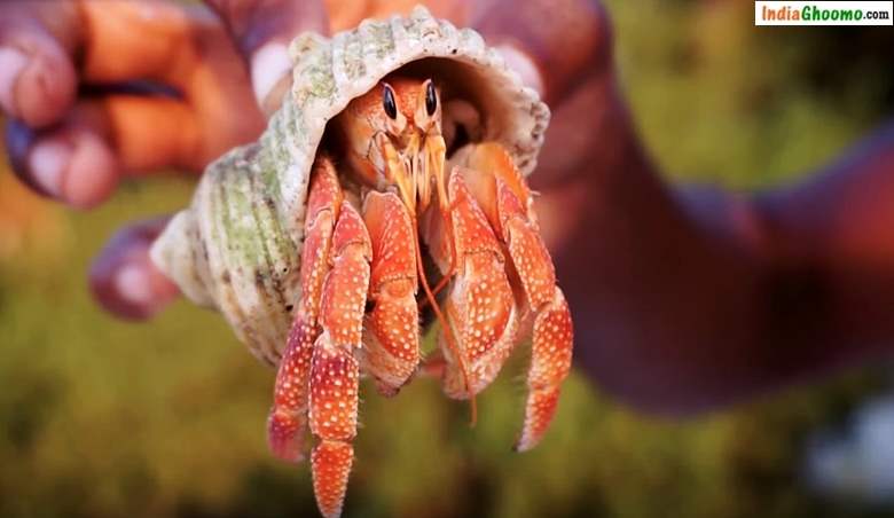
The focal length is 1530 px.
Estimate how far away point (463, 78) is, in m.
0.256
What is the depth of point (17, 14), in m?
0.301
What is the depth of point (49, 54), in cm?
29.6
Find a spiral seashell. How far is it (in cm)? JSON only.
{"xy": [275, 169], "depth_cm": 25.1}
